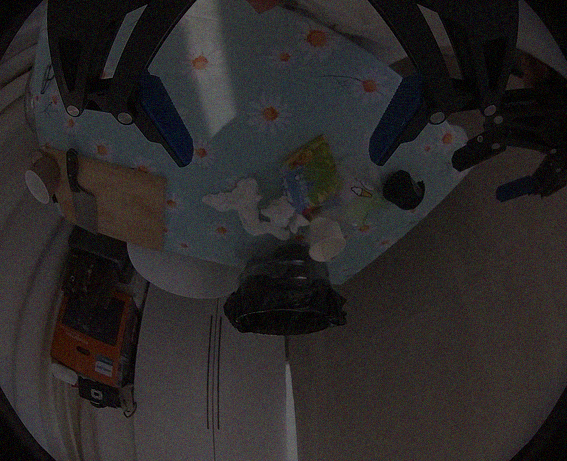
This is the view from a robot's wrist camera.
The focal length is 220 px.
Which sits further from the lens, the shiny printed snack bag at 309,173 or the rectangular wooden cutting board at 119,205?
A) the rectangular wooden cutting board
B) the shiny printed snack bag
A
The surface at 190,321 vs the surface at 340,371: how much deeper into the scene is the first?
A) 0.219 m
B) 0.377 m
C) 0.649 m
B
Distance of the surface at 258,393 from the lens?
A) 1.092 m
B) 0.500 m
A
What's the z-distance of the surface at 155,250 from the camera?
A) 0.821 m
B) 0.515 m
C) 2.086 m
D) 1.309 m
B
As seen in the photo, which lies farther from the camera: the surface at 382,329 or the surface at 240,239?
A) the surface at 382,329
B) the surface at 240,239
A
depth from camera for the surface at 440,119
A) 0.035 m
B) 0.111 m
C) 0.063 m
C
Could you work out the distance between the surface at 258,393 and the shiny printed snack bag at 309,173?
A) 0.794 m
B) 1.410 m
B
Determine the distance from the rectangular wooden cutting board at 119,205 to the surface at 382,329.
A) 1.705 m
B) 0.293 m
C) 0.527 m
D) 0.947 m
D
